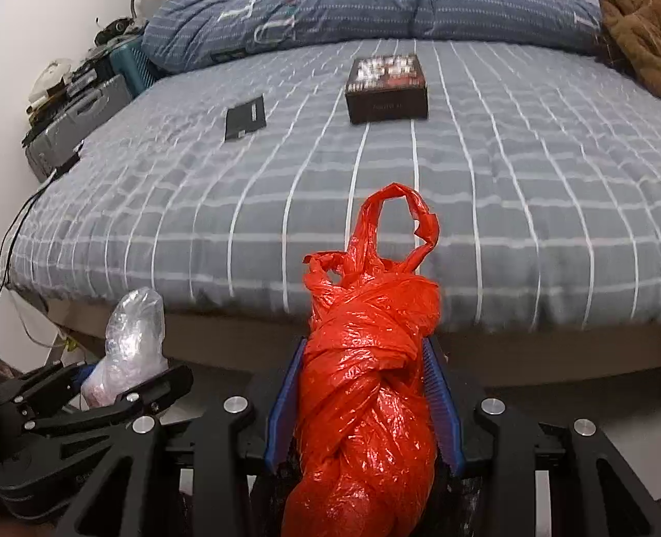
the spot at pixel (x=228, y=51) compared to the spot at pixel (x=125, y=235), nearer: The spot at pixel (x=125, y=235)
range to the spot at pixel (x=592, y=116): 289 mm
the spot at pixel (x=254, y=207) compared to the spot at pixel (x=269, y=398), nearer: The spot at pixel (x=269, y=398)
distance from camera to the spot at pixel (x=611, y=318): 177 mm
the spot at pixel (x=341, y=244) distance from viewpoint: 225 mm
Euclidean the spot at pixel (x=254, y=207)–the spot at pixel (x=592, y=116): 452 mm
